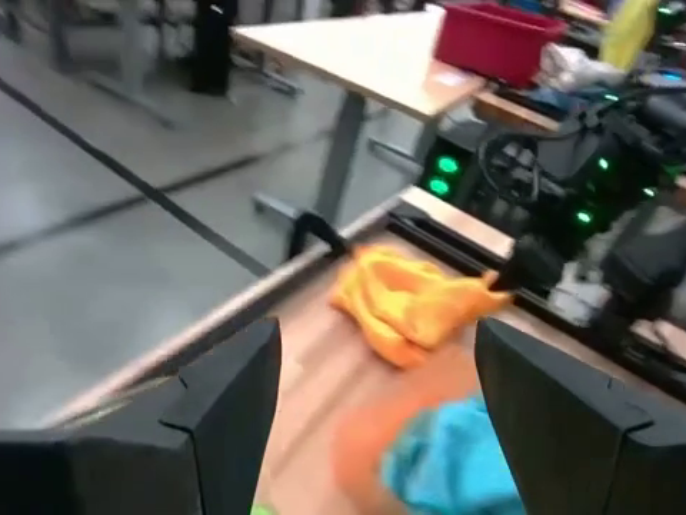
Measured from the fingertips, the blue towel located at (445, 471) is 27.8 cm away.
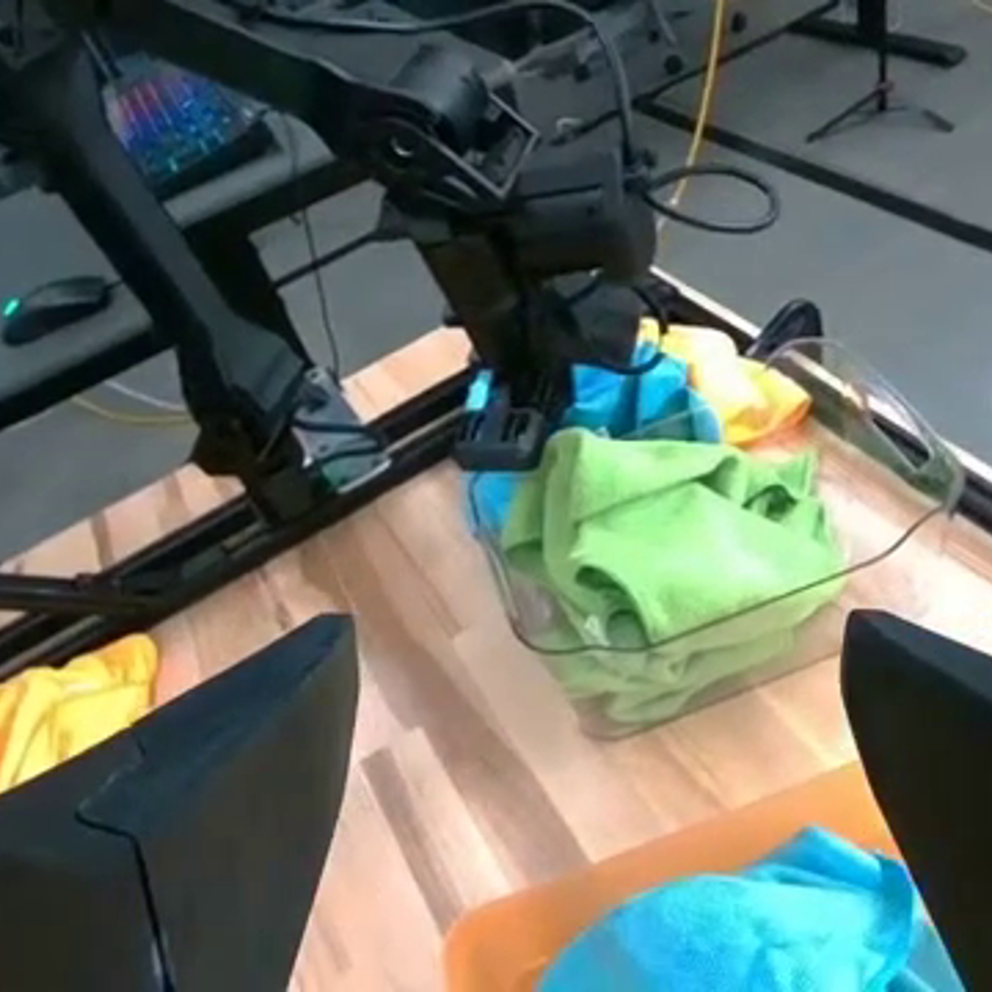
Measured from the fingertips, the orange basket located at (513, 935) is 39.4 cm away.
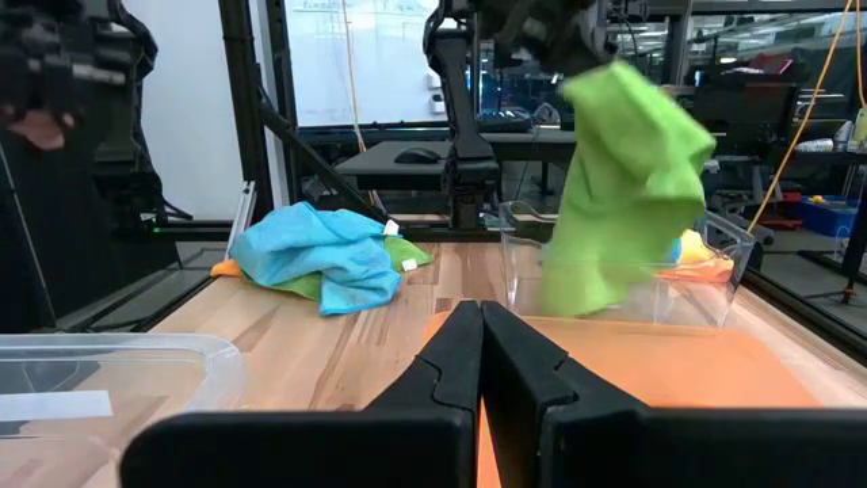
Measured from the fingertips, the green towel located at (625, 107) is 31.2 cm away.
